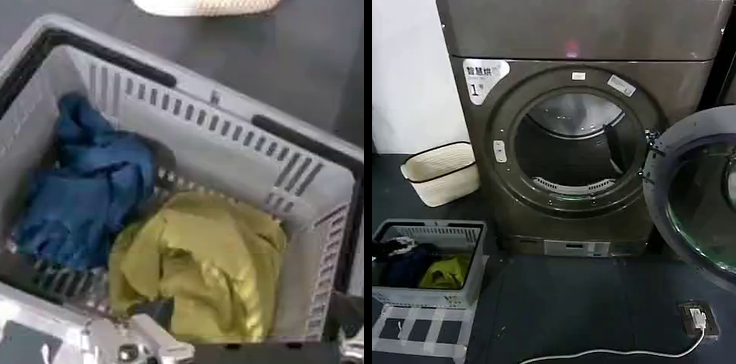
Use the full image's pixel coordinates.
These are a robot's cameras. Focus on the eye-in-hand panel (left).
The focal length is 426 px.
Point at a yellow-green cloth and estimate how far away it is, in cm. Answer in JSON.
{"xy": [201, 264], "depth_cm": 53.6}
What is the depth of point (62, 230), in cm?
53.9
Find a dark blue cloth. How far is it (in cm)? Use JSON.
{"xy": [85, 184], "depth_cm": 54.3}
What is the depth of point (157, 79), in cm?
53.8
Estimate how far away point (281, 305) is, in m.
0.57
